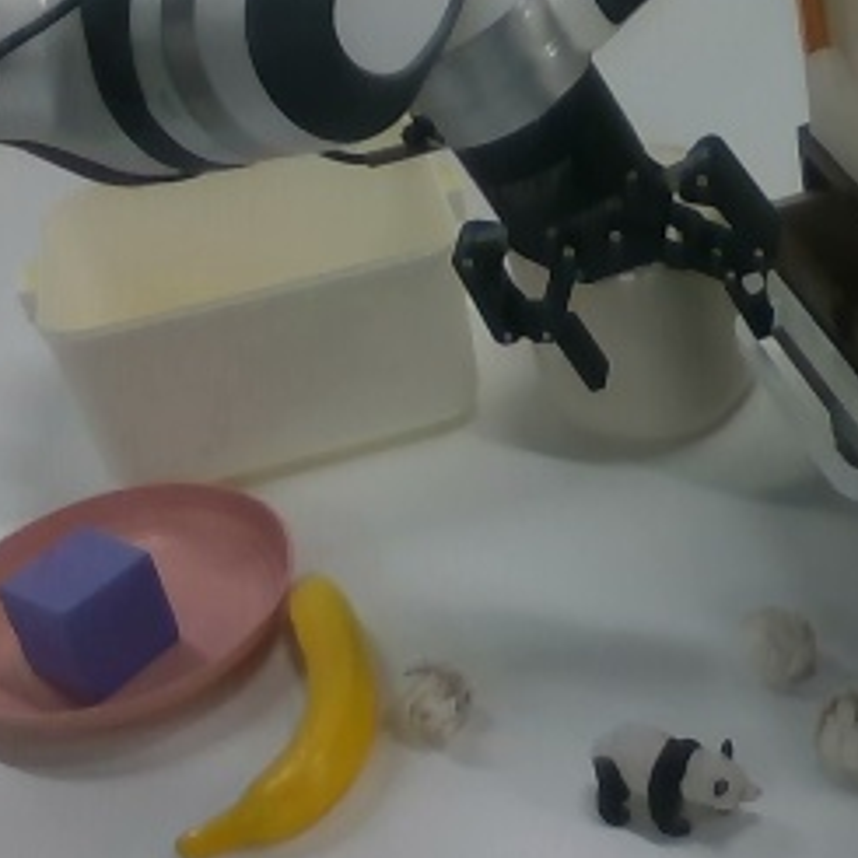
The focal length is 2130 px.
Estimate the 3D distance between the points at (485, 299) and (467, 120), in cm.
13.1
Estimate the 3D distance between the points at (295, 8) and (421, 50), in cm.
5.6
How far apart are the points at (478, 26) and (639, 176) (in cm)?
11.5
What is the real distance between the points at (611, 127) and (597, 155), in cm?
1.6
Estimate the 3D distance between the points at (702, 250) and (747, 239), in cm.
2.3
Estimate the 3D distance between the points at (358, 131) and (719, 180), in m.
0.195
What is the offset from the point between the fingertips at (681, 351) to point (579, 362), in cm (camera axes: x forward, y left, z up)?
-0.3, 4.9, -0.5
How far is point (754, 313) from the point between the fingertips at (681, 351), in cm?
5.3
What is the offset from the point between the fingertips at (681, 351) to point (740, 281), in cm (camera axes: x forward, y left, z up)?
-4.2, -2.9, 3.3
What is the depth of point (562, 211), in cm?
94.1
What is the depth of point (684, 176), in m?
0.962
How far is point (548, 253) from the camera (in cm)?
99.1
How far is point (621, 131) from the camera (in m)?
0.950
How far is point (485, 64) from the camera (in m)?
0.887
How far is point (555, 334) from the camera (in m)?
1.024
